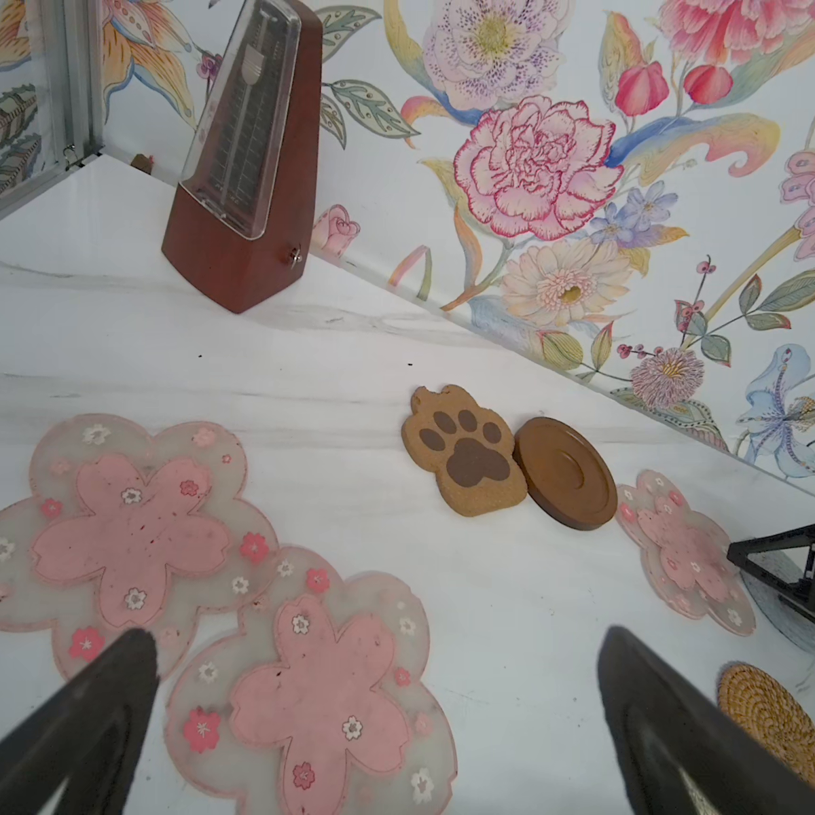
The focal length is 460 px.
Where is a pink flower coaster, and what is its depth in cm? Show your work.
Location: (133, 541)
Opposite edges: (30, 473), (219, 611)
Apparent size = √((219 - 30)² + (611 - 473)²) = 234 px
True size ≈ 12.9 cm
Depth = focal length × true size / apparent size = 460 × 12.9 / 234 = 25.4 cm
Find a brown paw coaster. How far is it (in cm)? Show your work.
Location: (459, 439)
Opposite edges: (418, 388), (510, 506)
Apparent size = √((510 - 418)² + (506 - 388)²) = 150 px
True size ≈ 12.4 cm
Depth = focal length × true size / apparent size = 460 × 12.4 / 150 = 38.0 cm
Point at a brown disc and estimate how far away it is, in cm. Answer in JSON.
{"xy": [572, 485], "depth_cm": 42.5}
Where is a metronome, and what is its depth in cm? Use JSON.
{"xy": [237, 236], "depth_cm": 36.2}
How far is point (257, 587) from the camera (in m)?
0.27
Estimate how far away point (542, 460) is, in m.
0.43
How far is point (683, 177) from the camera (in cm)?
44.5
